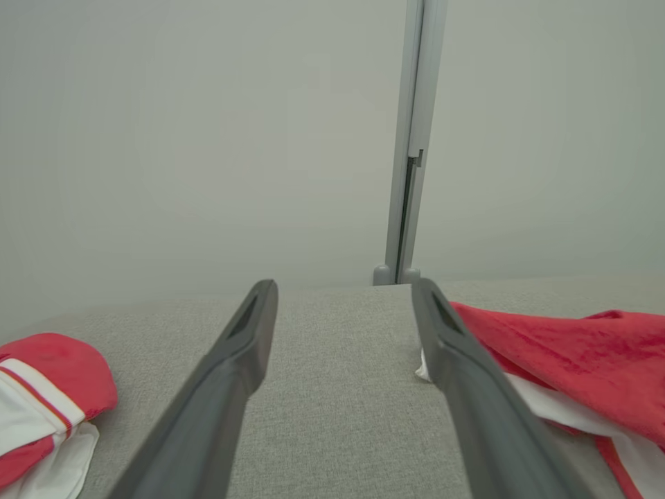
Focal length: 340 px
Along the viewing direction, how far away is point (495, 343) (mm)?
~264 mm
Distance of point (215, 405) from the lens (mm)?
~66 mm
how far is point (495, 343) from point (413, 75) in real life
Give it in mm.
~544 mm
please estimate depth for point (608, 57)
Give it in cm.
~63.5 cm
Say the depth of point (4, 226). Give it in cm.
~66.9 cm
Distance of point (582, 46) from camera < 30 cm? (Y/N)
N
